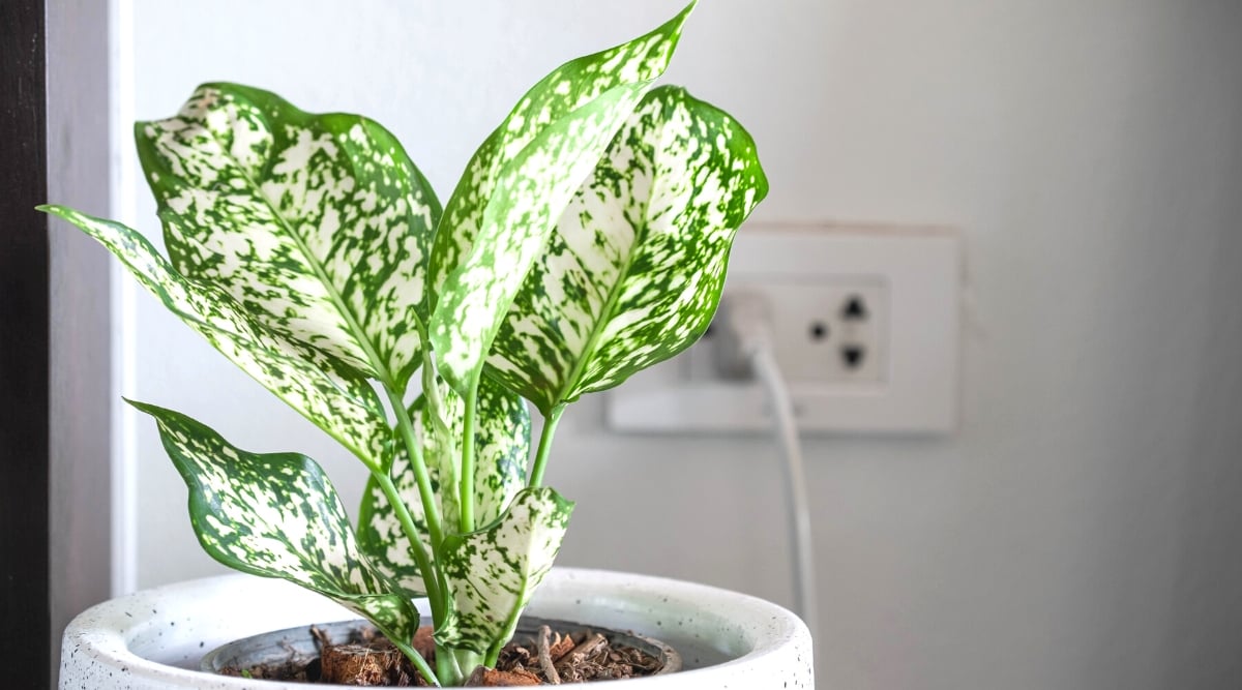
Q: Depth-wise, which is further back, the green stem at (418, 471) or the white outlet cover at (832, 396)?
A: the white outlet cover
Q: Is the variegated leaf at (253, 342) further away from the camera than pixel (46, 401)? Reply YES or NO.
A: NO
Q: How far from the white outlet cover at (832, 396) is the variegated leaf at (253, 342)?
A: about 0.255 meters
